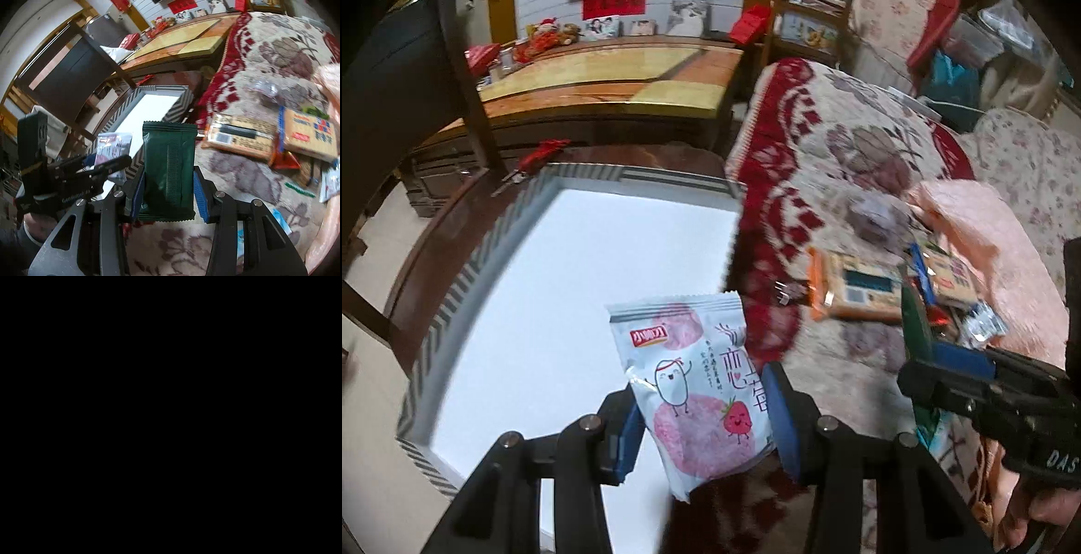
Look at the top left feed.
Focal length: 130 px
Report the depth value at the spot at (245, 52). Use m. 0.275 m
Report the depth value at the green packet at (169, 169). Use m. 0.113 m
Report the depth value at the spot at (222, 65). Use m. 0.336 m
Report the depth value at the spot at (156, 125). Use m. 0.119 m
Report the depth value at the spot at (168, 62). Use m. 0.586 m
